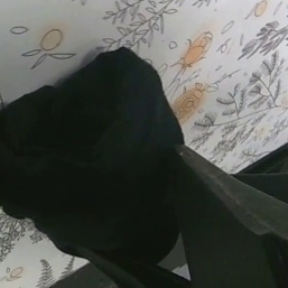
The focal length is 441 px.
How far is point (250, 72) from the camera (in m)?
0.266
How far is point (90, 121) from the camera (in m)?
0.142
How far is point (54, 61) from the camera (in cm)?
15.5
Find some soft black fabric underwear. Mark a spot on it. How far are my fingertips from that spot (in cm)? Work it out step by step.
Where the fingertips would meet: pixel (82, 153), depth ≈ 14.9 cm
Soft black fabric underwear: pixel (72, 129), depth ≈ 14.3 cm
Ahead = object depth − fingertip depth = 14.3 − 14.9 = -0.6 cm
Right of the fingertips ≈ -0.3 cm
Down from the fingertips ≈ -0.9 cm
Straight-line distance = √(ahead² + right² + down²) = √((-0.6)² + (-0.3)² + (-0.9)²) = 1.1 cm
